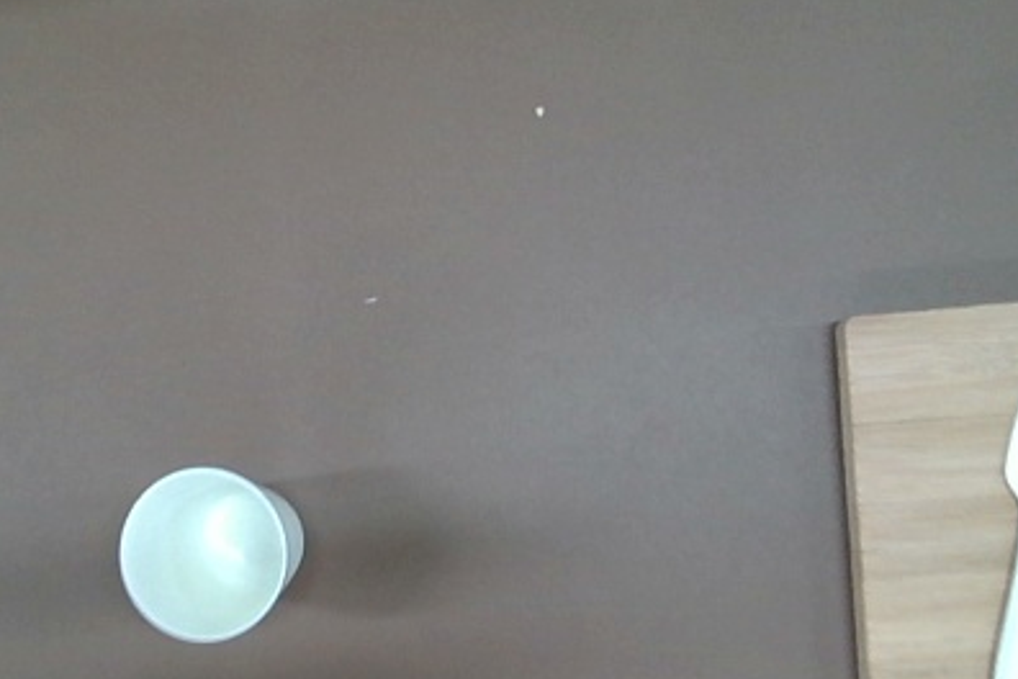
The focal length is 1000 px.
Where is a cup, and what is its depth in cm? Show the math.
Position in the image: (212, 549)
Endpoints: (130, 517), (282, 593)
Apparent span = sqrt((282 - 130)^2 + (593 - 517)^2) = 170 px
Actual span: about 8.2 cm
Distance = focal length * actual span / apparent span = 1000 * 8.2 / 170 = 48.2 cm
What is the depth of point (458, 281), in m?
0.51
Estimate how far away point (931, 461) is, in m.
0.47
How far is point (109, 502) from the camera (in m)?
0.53
